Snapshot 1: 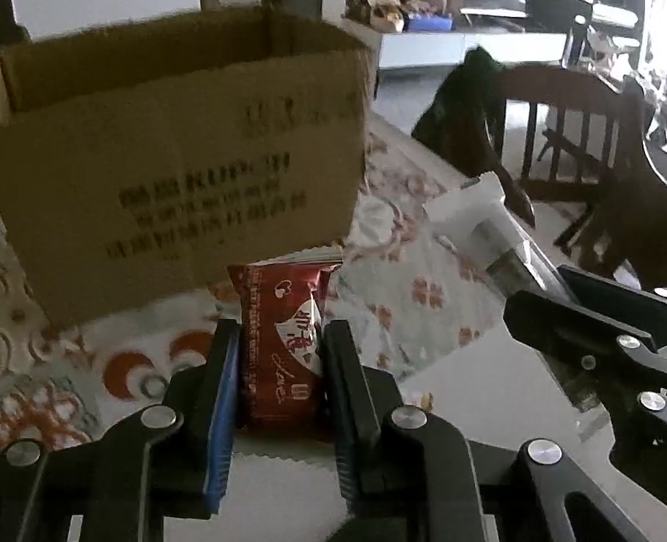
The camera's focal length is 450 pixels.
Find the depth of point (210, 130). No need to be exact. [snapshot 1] 22 cm
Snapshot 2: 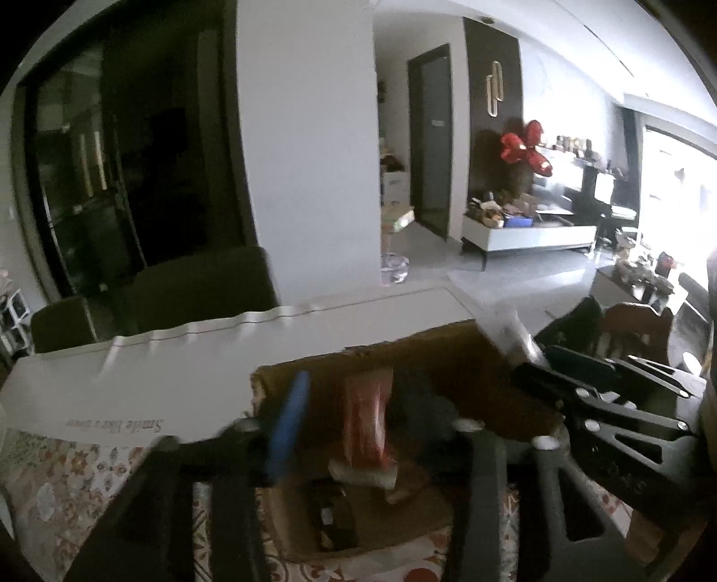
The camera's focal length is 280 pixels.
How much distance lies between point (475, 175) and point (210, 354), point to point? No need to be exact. 241 cm
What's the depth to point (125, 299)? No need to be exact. 120 cm
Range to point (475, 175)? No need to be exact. 206 cm
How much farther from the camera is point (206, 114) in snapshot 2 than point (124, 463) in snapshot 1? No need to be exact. 86 cm
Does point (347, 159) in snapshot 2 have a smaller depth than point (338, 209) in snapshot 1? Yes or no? no
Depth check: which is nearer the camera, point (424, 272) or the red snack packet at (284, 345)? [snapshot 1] the red snack packet at (284, 345)
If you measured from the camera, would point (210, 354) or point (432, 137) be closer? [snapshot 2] point (210, 354)
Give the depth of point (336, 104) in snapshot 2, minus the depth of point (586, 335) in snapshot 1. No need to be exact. 83 cm
